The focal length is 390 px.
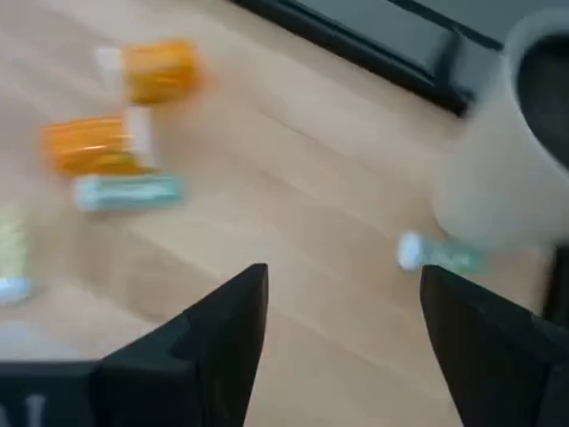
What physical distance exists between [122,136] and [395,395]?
26.3 centimetres

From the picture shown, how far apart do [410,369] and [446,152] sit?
189 millimetres

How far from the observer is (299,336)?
0.877 ft

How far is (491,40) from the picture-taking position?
376 mm

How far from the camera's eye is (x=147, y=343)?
0.06 metres

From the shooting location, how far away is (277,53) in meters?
0.36

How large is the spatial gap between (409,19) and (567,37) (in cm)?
20.4

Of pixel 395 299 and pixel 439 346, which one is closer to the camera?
pixel 439 346

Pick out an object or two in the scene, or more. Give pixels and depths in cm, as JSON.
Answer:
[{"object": "green bottle", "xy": [440, 252], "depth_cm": 29.5}]

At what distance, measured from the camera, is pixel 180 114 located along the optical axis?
0.33 meters

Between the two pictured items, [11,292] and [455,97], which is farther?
[455,97]

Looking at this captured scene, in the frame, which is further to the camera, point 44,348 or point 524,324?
point 44,348

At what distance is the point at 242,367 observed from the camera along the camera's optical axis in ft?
0.26

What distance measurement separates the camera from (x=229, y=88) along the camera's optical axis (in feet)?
1.11

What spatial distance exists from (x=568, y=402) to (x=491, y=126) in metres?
0.19

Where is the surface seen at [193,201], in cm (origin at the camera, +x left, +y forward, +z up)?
(6.9, 29.8, 1.0)

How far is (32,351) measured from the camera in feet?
0.83

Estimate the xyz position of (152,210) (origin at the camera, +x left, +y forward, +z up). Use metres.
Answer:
(0.098, 0.293, 0.002)
